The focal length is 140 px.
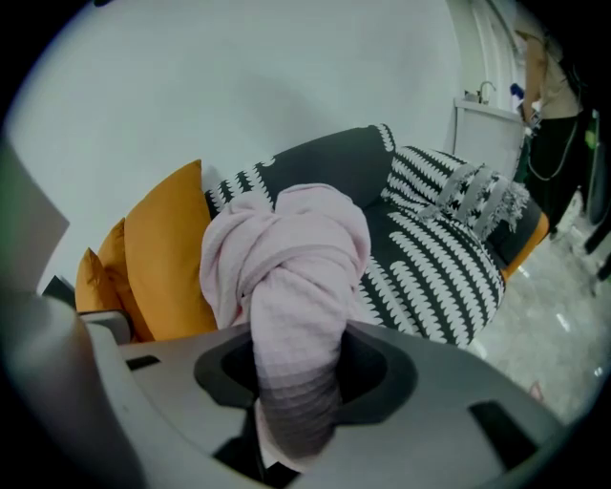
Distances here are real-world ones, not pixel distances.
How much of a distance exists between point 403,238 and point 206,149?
27.11 inches

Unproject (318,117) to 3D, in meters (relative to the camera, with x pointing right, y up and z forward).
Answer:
(0.044, 0.452, 0.412)

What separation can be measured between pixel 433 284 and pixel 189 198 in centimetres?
65.9

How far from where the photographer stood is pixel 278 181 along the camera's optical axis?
44.2 centimetres

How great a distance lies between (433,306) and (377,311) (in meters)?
0.131

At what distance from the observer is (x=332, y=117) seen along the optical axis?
42.2 centimetres

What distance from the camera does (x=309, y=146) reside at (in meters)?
0.432

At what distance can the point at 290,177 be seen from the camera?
446 millimetres

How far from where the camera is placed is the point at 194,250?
298mm

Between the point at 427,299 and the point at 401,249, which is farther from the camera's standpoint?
the point at 401,249

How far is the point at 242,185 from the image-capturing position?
0.419 meters

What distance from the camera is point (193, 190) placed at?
0.325 m

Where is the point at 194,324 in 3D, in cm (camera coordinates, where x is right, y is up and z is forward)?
(-25.5, -18.1, 25.6)

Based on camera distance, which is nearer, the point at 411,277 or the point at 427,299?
the point at 427,299

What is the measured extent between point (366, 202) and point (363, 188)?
6.2cm

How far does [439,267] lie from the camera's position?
0.946 feet

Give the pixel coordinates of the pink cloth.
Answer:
(285, 254)

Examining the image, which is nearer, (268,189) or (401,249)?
(401,249)
